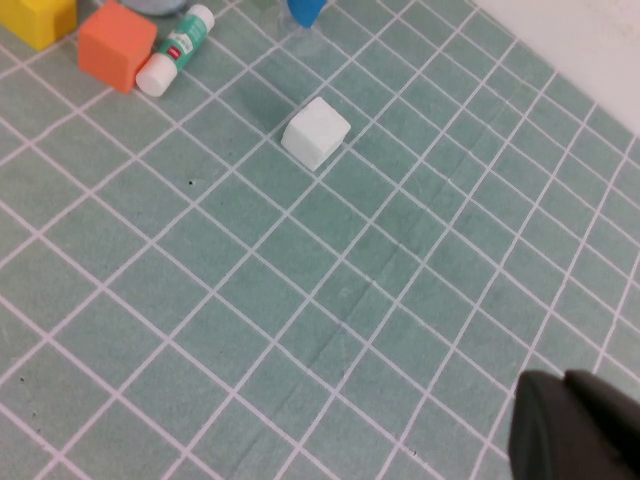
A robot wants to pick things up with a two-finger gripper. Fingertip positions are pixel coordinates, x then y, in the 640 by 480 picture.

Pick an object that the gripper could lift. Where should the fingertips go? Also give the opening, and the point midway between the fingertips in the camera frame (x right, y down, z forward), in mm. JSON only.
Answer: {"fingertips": [[283, 115], [340, 165]], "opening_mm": 57, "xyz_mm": [0, -81, 452]}

